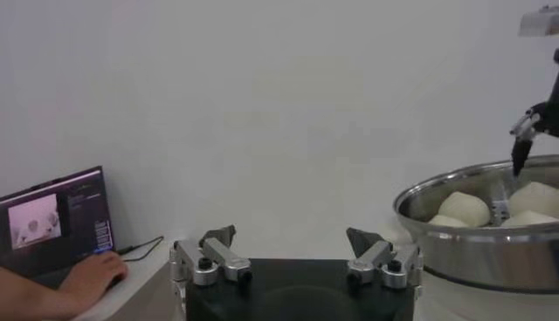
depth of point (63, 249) Roughly 75.6 cm.
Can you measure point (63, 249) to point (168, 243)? Roughly 28.3 cm.
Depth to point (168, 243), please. Roughly 75.2 cm.
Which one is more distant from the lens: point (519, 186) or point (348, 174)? Point (348, 174).
